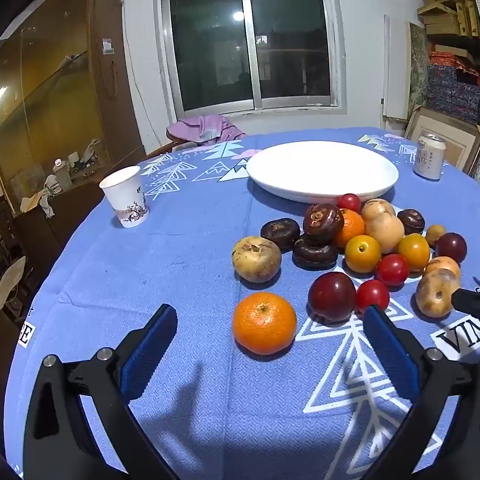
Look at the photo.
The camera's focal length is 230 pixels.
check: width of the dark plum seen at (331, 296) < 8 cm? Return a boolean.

True

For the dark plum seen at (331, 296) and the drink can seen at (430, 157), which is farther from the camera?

drink can

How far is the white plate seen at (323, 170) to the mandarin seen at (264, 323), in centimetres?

32.9

